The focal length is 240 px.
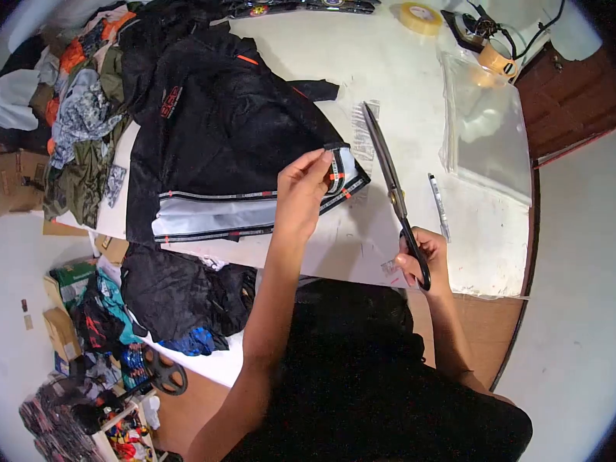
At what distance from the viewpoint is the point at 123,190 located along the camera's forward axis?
483 mm

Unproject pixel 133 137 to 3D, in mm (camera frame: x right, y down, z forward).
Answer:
(-473, -263, 479)

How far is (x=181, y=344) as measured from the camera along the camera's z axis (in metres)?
1.089

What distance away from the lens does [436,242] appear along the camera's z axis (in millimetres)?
285

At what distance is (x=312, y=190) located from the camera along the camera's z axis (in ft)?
0.963

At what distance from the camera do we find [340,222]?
1.457 feet

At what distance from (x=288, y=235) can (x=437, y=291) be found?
0.712ft

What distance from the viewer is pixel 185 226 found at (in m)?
0.451

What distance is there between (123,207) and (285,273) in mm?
494

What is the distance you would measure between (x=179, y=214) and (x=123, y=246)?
1.055 meters

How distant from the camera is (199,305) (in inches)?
43.65

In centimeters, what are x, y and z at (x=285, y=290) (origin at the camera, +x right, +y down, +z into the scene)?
(-3.2, 8.5, 33.0)

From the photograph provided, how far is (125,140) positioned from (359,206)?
65.7 centimetres

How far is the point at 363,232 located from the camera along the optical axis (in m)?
0.437

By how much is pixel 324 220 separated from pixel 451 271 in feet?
0.925

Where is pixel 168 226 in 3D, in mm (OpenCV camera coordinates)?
(-305, -12, 453)

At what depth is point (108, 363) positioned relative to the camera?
1.070 metres

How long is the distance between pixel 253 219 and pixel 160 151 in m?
0.305
